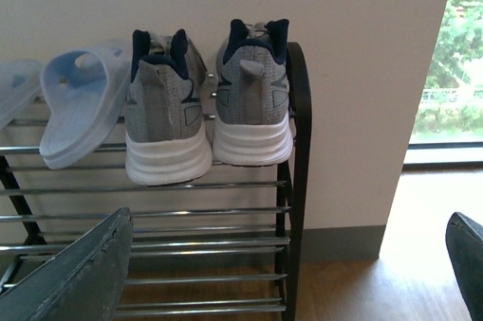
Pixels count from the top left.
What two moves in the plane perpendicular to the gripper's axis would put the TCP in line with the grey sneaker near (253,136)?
14 mm to the left / 102 mm down

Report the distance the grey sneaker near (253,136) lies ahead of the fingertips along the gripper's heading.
220 mm

